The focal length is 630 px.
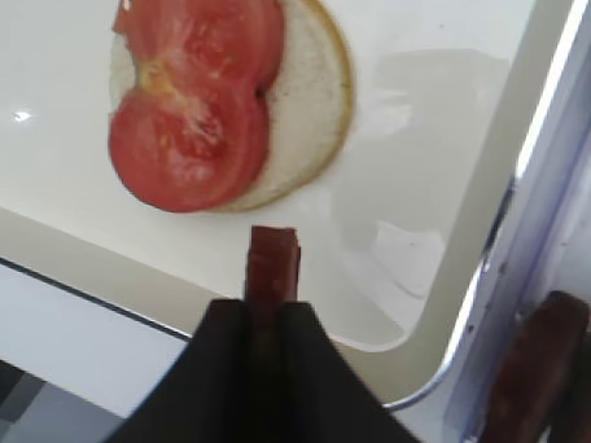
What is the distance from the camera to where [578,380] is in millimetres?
180

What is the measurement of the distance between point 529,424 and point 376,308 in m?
0.074

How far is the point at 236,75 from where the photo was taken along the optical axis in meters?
0.200

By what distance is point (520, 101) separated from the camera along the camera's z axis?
0.199 m

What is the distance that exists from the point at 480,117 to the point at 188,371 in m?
0.150

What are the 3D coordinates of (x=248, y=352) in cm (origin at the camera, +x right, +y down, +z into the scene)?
(-0.8, 2.1, 10.2)

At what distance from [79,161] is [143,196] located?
0.047 m

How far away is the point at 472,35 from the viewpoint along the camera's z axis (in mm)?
204

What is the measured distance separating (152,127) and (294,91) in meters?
0.050

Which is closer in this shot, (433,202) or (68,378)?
(433,202)

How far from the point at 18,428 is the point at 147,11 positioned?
1.378ft

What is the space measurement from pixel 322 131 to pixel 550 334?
0.295 ft

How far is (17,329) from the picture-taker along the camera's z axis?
0.274 m

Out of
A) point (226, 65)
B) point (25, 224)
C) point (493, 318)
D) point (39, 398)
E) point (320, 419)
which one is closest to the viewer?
point (320, 419)

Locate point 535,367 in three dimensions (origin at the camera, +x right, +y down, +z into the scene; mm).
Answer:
(62, 37, 171)

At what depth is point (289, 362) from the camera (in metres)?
0.095

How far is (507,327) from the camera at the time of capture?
225 millimetres

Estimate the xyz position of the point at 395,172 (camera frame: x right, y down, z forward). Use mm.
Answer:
(35, -17, 220)

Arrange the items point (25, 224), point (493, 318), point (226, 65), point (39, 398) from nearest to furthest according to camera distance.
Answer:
1. point (226, 65)
2. point (493, 318)
3. point (25, 224)
4. point (39, 398)

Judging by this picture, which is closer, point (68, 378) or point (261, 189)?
point (261, 189)

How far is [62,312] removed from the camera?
0.267 metres

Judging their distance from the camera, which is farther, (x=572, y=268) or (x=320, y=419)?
(x=572, y=268)

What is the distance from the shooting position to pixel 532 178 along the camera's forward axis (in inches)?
8.34
